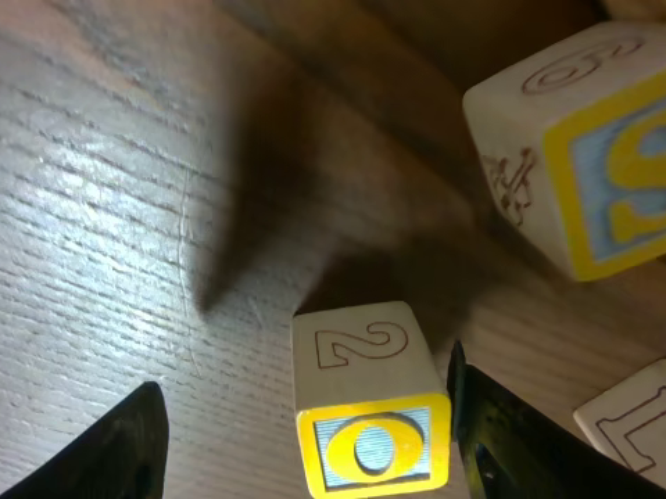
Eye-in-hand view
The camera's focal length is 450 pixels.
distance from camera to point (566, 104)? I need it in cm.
Roughly 6.5 cm.
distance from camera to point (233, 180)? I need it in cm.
Roughly 9.1 cm.
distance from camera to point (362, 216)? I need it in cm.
Roughly 9.8 cm.
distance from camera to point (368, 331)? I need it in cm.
Roughly 10.2 cm.
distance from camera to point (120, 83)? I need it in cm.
Roughly 8.0 cm.
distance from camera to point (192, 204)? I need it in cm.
Roughly 9.2 cm.
